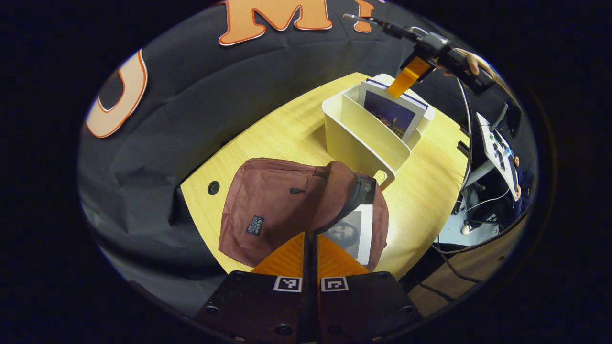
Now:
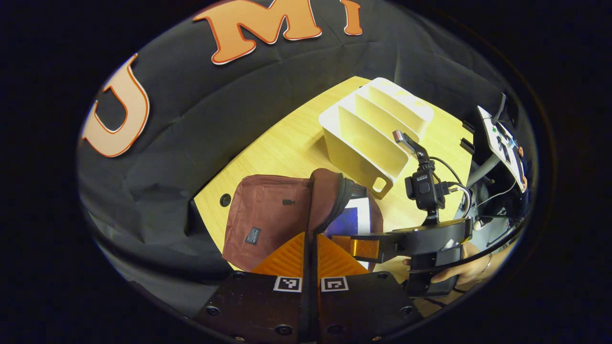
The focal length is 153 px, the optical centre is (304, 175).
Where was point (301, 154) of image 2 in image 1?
[297, 143]
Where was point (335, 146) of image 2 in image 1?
[336, 136]
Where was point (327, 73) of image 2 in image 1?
[330, 66]
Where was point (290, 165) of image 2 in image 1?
[285, 153]
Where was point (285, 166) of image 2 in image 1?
[280, 155]
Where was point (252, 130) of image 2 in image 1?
[247, 116]
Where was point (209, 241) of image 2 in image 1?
[195, 232]
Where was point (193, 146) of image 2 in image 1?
[185, 128]
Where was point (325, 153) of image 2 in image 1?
[322, 143]
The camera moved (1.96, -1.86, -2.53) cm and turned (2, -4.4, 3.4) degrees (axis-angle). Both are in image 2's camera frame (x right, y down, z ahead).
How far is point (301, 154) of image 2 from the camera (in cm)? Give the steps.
Same point in image 1: (297, 143)
Lens distortion: small
With the camera's turn undone = (297, 143) rotated by (-2, 4.4, -3.4) degrees = (307, 149)
Shift in x = 307 - 301 = 6 px, too small to triangulate
Depth ≈ 54.2 cm
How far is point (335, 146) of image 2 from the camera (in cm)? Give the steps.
Same point in image 1: (336, 136)
Lens distortion: too large to triangulate
Depth ≈ 38.3 cm
